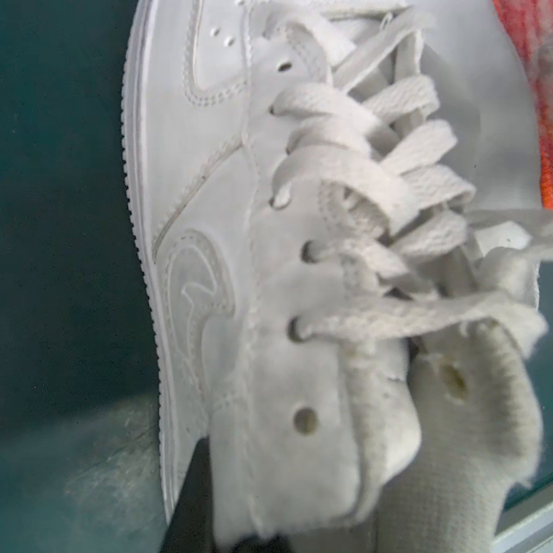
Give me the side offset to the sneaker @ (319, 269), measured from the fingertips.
1.8 cm right.
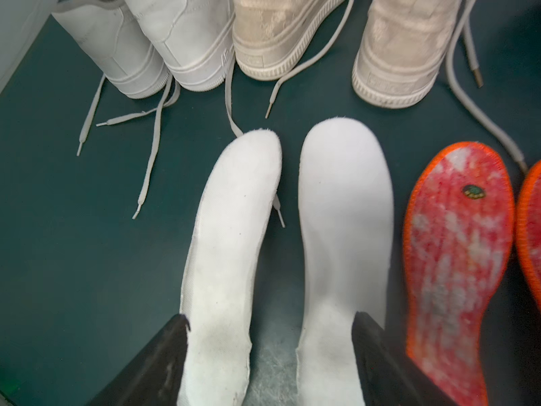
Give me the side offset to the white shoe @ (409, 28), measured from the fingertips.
11.3 cm right.
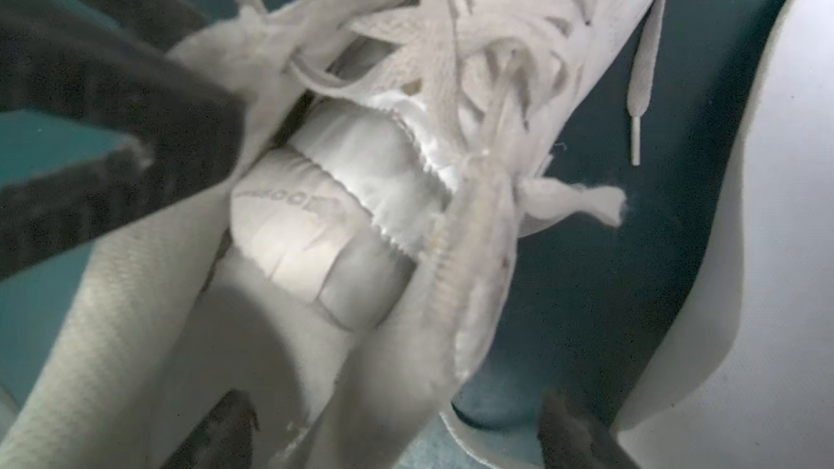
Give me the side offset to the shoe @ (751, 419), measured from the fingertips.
12.1 cm right.
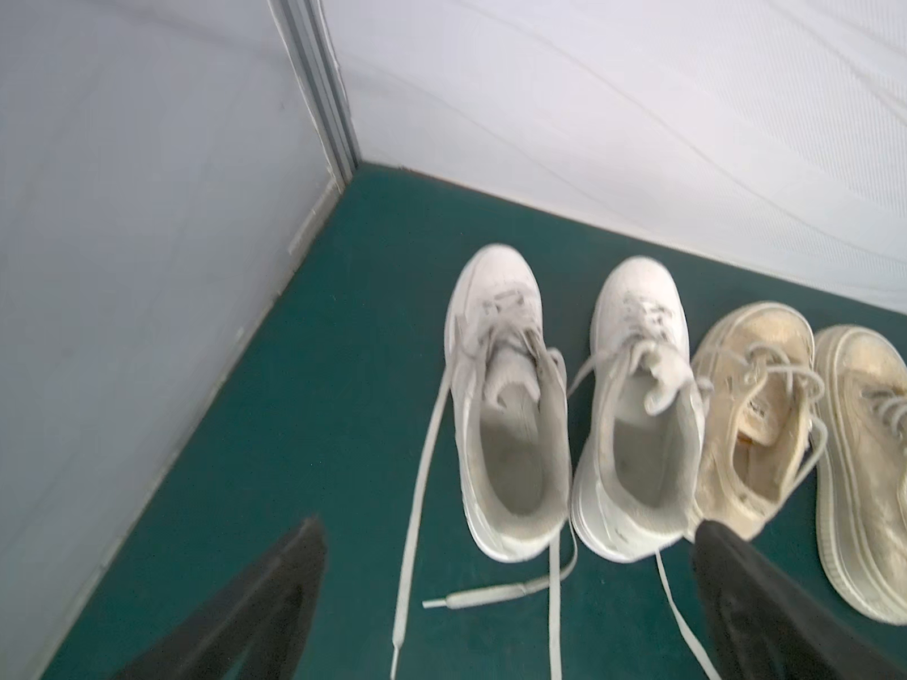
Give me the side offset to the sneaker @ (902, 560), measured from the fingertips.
28.0 cm right.
